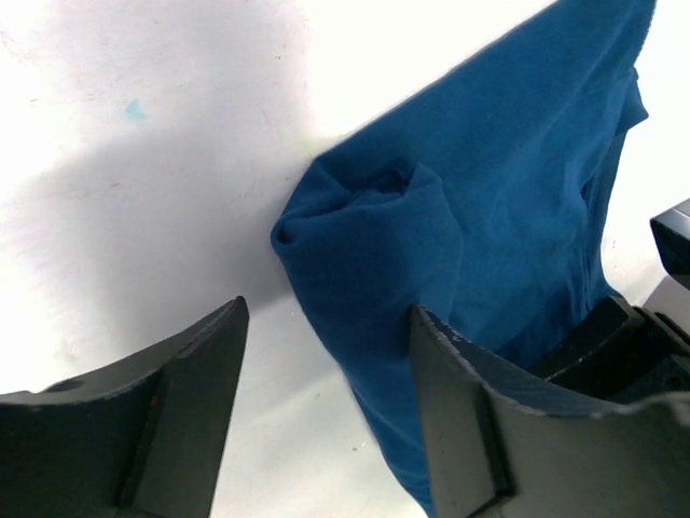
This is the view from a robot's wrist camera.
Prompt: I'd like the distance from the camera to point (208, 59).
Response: 12.9 cm.

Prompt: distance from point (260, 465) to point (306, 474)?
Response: 3.1 cm.

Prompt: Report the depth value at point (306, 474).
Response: 21.8 cm.

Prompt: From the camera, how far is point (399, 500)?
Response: 27.2 cm.

